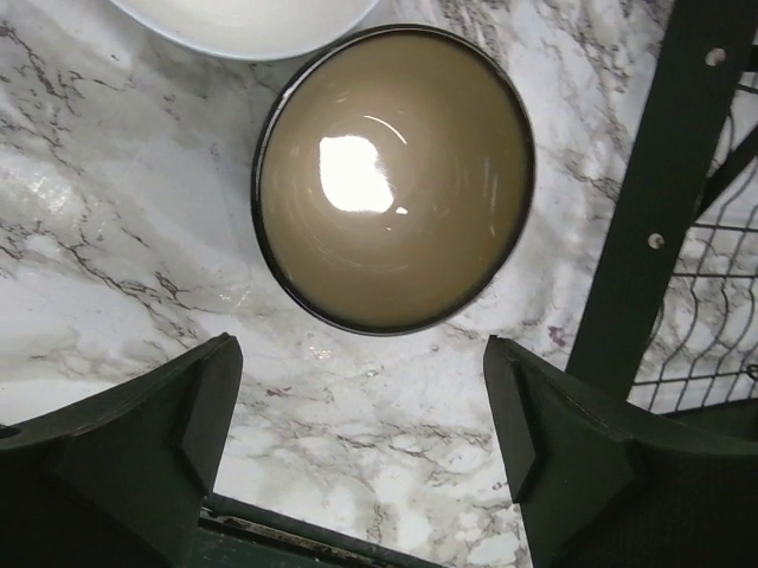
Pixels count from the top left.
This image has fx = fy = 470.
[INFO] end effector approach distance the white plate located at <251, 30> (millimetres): 105
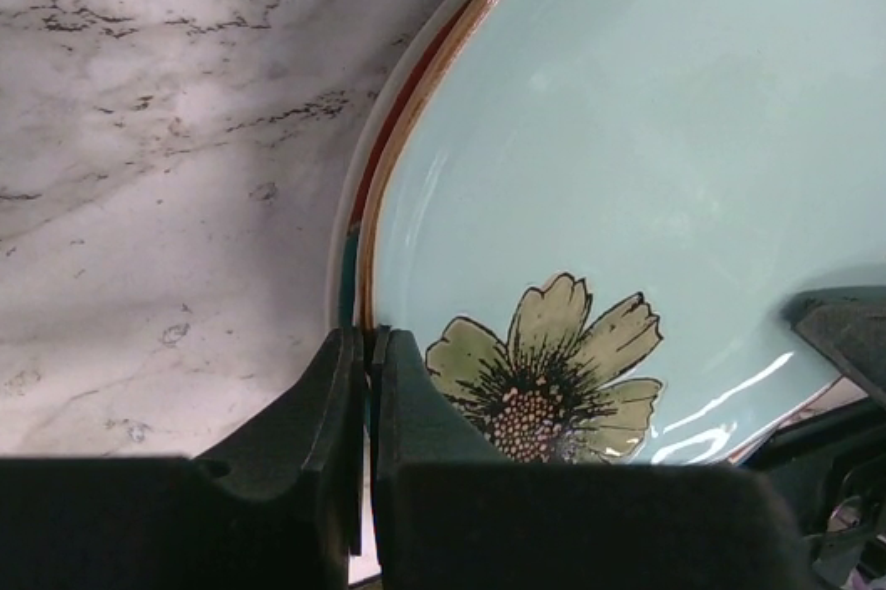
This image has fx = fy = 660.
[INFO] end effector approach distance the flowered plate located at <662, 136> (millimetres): 55
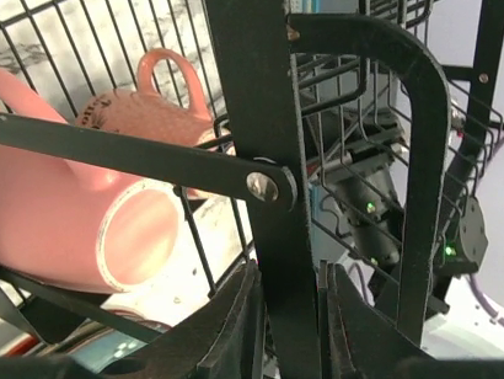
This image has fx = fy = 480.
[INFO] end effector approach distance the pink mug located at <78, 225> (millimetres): 66
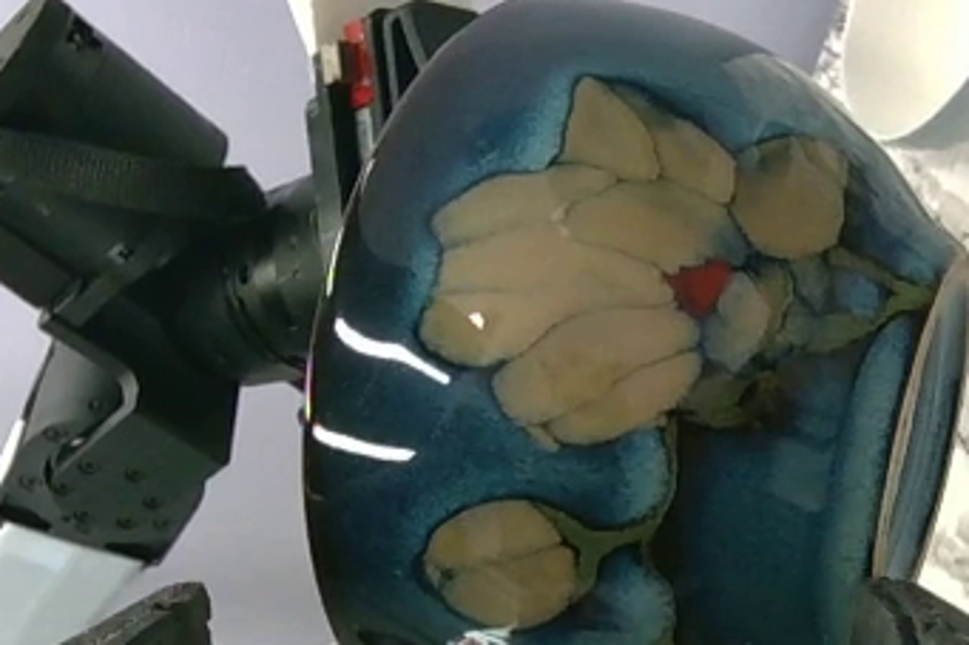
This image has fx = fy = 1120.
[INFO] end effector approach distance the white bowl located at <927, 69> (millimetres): 332
